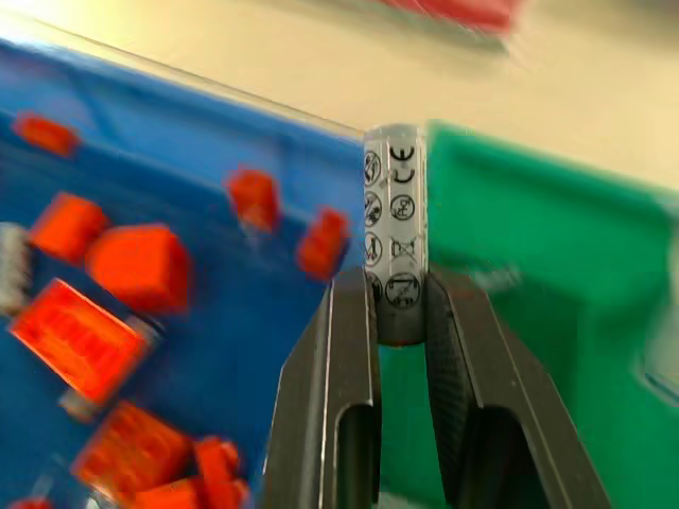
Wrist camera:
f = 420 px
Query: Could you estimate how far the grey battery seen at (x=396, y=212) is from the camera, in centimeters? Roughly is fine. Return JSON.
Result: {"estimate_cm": 9}
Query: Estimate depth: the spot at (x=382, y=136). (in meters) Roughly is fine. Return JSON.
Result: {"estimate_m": 0.09}
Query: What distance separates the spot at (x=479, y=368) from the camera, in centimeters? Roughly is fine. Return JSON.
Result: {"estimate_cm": 6}
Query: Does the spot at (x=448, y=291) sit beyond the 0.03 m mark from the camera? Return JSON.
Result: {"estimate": true}
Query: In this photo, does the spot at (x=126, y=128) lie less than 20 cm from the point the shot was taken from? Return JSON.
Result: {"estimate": false}
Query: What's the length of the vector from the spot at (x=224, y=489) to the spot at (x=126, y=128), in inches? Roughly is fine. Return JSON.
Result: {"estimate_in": 9}
